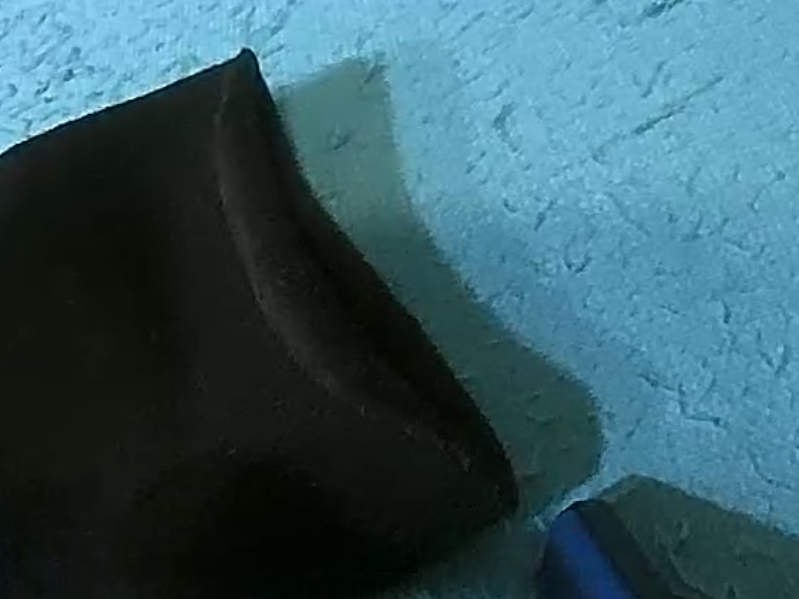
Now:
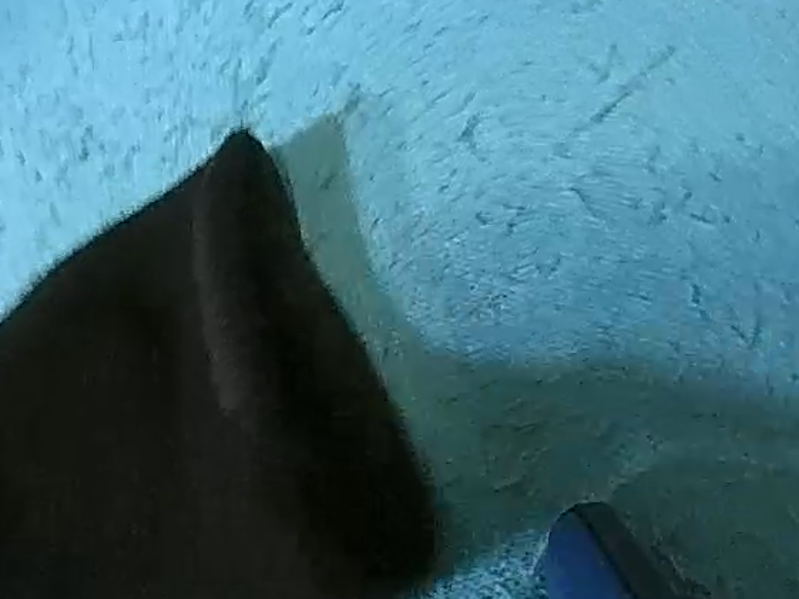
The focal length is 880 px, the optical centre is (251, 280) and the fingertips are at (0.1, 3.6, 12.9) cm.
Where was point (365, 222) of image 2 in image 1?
[382, 188]
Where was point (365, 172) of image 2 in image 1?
[385, 139]
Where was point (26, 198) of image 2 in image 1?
out of view
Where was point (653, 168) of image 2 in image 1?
[691, 188]
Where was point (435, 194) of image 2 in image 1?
[461, 173]
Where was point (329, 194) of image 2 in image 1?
[344, 154]
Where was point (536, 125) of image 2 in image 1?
[573, 125]
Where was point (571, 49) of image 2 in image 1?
[615, 59]
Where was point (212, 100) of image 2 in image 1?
[220, 42]
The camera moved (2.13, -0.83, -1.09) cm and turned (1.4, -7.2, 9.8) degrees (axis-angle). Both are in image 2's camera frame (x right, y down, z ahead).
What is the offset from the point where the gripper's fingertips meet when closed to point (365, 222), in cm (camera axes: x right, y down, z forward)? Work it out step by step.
Match in image 1: (382, 188)
Lens distortion: small
Without the rotation = (382, 188) rotated by (-1.4, 7.2, -9.8) degrees = (480, 176)
Parallax in x = 480 - 365 = 115 px
Pixels from centre = 480 - 251 = 229 px
Depth = (focal length × move right - pixels from centre × move ahead) / parallax = (880 × 2.13 - 229 × (-1.09)) / 115 = (1874.4 - (-249.61)) / 115 = 2124.01 / 115 = 18.5 cm
Right of the camera = (x - centre x) × depth / focal length = (365 - 251) × 18.5 / 880 = 2.4 cm
Down from the camera = (y - centre y) × depth / focal length = (222 - 280) × 18.5 / 880 = -1.2 cm
From the fingertips = (right, down, depth) - fingertips = (2.4, -1.2, 18.5) - (0.1, 3.6, 12.9) = (2.3, -4.8, 5.6) cm
Would the fingertips close on that exact spot? no
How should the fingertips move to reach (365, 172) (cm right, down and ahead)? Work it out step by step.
Match in image 1: (385, 139)
Lens distortion: small
Without the rotation = (385, 139) rotated by (-1.4, 7.2, -9.8) degrees = (475, 127)
Parallax in x = 475 - 365 = 110 px
Pixels from centre = 475 - 251 = 224 px
Depth = (focal length × move right - pixels from centre × move ahead) / parallax = (880 × 2.13 - 224 × (-1.09)) / 110 = (1874.4 - (-244.16)) / 110 = 2118.56 / 110 = 19.3 cm
Right of the camera = (x - centre x) × depth / focal length = (365 - 251) × 19.3 / 880 = 2.5 cm
Down from the camera = (y - centre y) × depth / focal length = (172 - 280) × 19.3 / 880 = -2.4 cm
From the fingertips = (right, down, depth) - fingertips = (2.5, -2.4, 19.3) - (0.1, 3.6, 12.9) = (2.4, -6.0, 6.4) cm
Would the fingertips close on that exact spot? no
